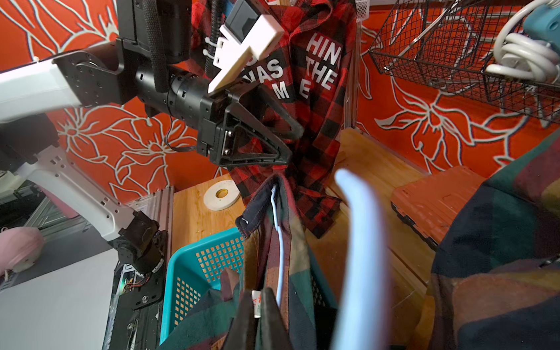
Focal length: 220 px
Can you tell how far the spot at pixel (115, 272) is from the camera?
The spot at pixel (115, 272) sits about 0.54 m away.
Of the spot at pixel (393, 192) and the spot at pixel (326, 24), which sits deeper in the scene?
That's the spot at pixel (393, 192).
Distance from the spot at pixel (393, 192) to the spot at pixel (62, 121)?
Looks like 0.91 m.
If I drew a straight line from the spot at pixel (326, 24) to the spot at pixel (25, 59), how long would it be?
It's about 0.73 m.
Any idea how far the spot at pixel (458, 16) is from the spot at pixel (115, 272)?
About 0.95 m.
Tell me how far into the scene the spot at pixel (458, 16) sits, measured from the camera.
0.48 m or so.
